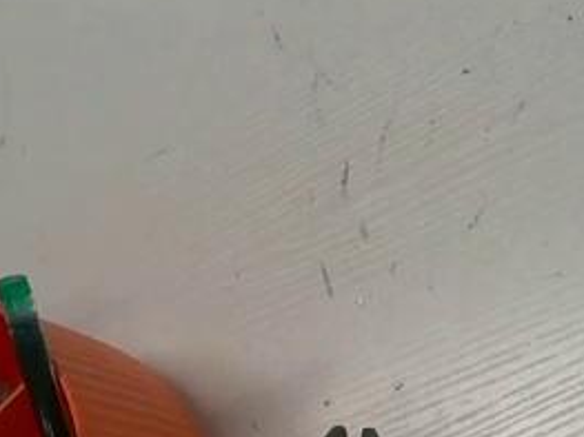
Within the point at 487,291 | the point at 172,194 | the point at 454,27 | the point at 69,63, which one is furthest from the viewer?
the point at 69,63

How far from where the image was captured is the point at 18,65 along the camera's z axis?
0.479m

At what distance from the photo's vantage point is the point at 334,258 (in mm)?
355

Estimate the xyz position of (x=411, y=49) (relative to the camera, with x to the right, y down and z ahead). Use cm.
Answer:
(5.1, -6.9, 37.4)

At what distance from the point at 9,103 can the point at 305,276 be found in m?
0.203

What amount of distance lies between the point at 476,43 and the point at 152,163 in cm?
15.6

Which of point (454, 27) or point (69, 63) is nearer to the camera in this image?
point (454, 27)

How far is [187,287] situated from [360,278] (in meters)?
0.081

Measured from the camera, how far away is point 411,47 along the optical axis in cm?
37.4

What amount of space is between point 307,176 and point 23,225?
15.1cm

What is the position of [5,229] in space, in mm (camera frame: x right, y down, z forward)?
(-138, 7, 443)

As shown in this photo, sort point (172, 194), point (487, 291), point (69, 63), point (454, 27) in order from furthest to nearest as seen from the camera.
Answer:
point (69, 63) → point (172, 194) → point (454, 27) → point (487, 291)

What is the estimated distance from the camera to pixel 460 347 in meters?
0.317

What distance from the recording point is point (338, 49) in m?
0.391

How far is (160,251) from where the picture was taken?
1.297 feet

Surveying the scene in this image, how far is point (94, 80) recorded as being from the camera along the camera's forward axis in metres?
0.450

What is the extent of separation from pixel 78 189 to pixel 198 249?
78 mm

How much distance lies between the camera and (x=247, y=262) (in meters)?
0.373

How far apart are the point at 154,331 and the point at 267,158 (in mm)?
89

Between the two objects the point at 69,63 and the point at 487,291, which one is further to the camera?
the point at 69,63

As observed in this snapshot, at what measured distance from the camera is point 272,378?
1.142 ft

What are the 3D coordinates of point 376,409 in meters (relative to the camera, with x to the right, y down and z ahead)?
(0.032, 0.072, 0.323)

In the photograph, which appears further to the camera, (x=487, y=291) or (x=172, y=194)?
(x=172, y=194)
